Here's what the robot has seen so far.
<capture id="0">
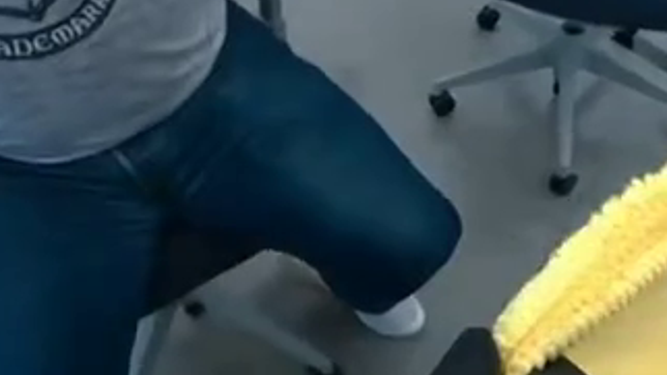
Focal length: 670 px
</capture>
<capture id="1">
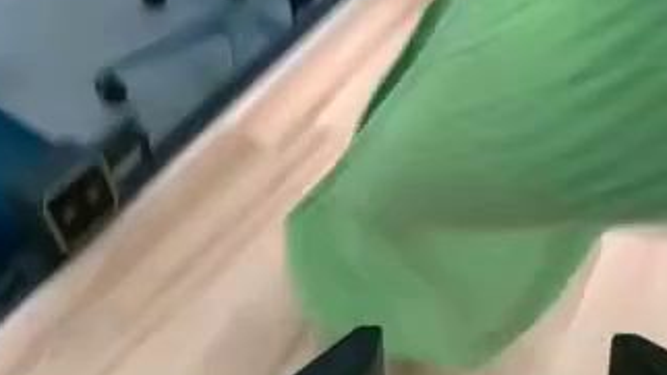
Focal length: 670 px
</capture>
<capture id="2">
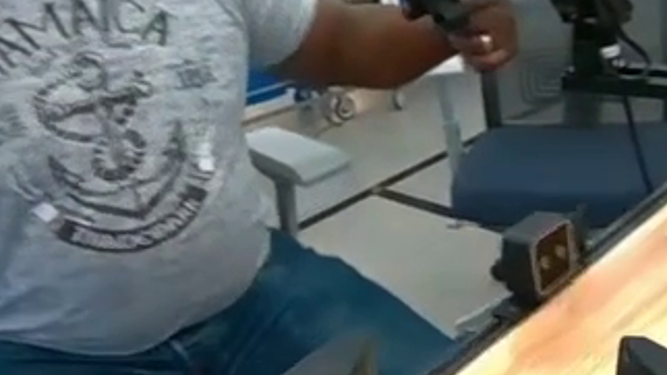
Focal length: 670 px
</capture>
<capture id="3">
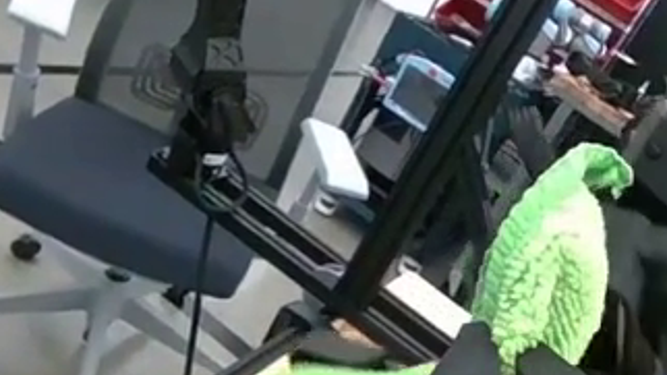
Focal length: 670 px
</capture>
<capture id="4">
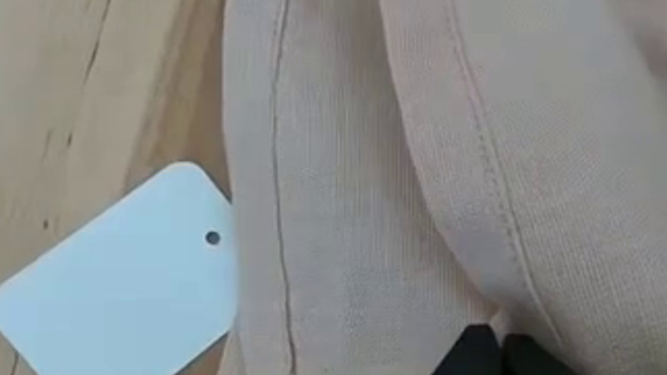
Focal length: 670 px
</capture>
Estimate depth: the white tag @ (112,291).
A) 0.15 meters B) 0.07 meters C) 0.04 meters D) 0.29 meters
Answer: A
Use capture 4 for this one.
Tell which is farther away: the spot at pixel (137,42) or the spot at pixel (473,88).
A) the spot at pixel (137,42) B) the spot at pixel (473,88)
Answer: A
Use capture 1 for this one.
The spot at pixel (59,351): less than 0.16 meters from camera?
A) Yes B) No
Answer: B
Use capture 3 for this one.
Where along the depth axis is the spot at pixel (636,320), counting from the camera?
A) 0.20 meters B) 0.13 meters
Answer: A
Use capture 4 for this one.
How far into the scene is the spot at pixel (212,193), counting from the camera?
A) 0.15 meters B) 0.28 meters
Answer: A
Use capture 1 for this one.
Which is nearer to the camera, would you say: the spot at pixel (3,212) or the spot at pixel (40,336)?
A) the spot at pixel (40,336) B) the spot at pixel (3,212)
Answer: A
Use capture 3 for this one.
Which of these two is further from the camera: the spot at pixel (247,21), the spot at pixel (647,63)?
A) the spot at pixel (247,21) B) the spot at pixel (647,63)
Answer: B
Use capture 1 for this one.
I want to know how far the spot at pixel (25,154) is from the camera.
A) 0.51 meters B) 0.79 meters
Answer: B
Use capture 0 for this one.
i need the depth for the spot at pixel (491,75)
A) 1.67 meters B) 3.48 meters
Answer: A
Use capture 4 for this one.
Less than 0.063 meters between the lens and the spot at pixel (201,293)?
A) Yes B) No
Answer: B
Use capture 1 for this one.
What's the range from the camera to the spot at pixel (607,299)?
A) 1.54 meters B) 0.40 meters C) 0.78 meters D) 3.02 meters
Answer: B
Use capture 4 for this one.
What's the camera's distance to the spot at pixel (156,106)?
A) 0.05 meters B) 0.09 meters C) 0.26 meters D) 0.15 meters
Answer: D
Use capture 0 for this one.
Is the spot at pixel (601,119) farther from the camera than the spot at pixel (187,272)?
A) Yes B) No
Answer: A
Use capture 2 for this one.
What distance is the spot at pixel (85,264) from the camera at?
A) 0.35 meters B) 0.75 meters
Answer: B
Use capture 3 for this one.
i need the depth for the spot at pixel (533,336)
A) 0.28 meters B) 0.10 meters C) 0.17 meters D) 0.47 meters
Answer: B
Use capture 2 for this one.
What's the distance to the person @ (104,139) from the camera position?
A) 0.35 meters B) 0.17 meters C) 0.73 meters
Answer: C
